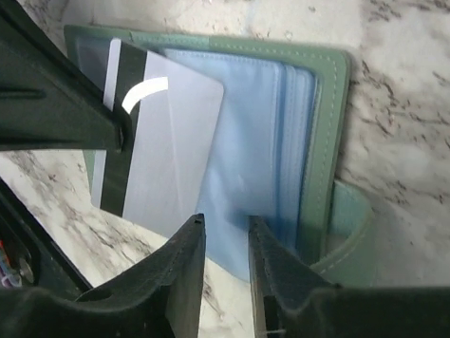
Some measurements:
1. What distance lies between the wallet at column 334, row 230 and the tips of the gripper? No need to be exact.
approximately 4 cm
